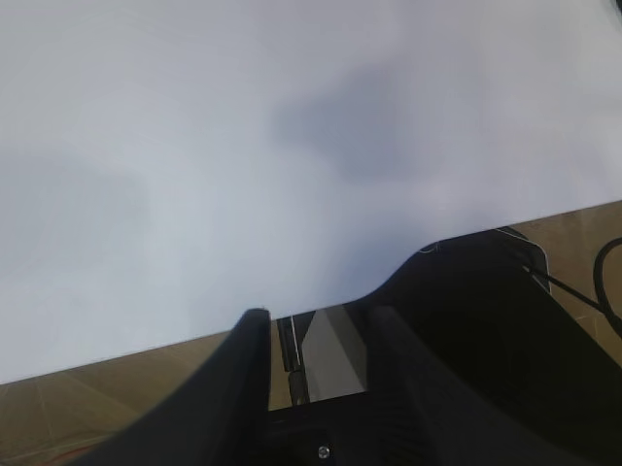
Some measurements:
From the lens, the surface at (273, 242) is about 11.4 inches away.
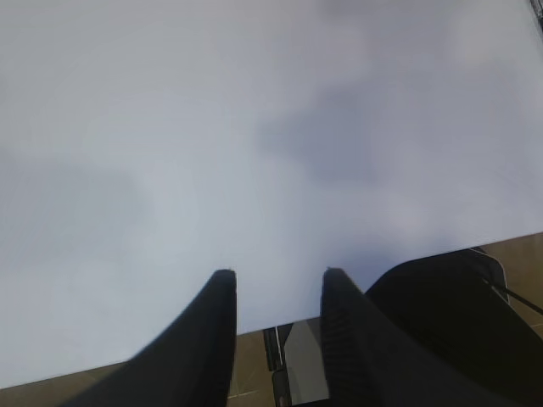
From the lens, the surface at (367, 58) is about 11.8 inches away.
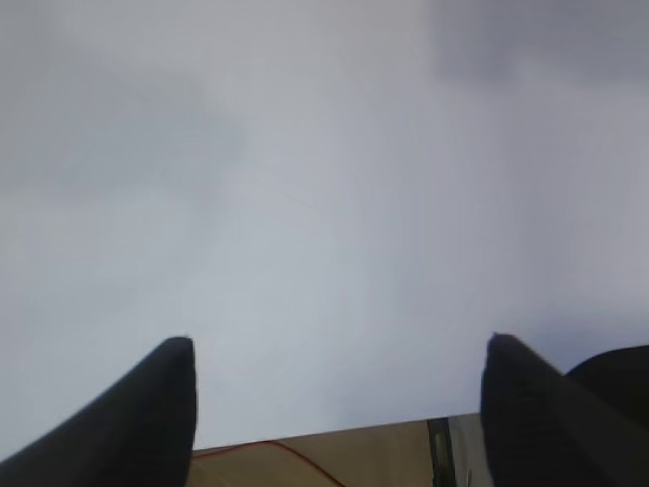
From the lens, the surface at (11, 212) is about 12.8 inches away.
